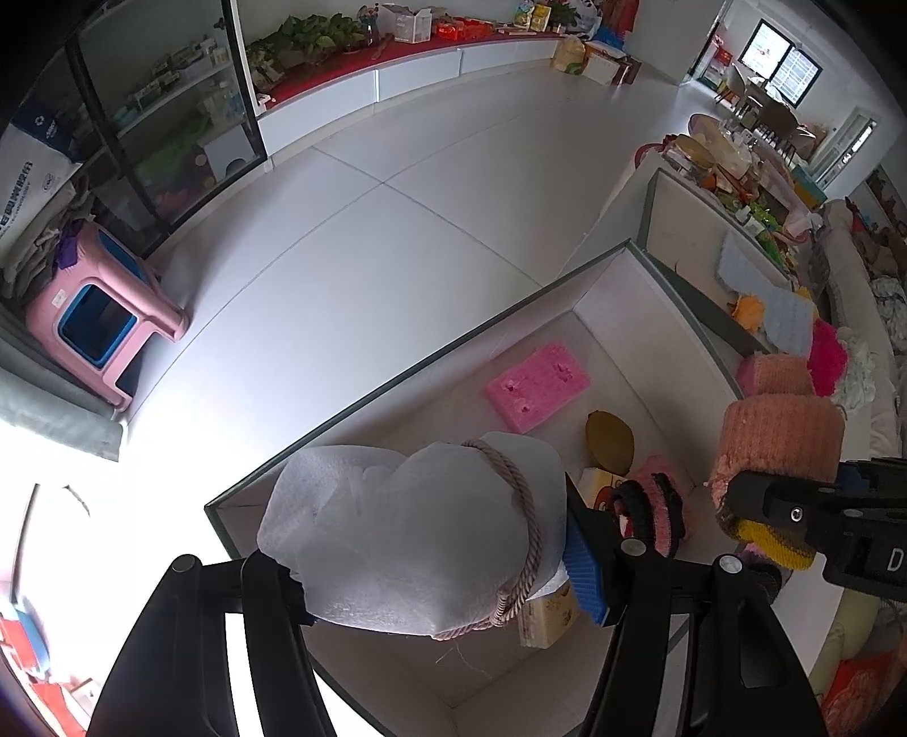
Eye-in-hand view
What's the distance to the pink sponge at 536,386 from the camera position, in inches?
9.1 inches or so.

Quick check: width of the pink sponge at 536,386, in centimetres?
About 4.1 centimetres, judging by the image.

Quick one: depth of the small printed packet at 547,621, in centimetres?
The small printed packet at 547,621 sits about 16.5 centimetres away.

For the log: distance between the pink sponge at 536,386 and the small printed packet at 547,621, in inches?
About 5.9 inches apart.

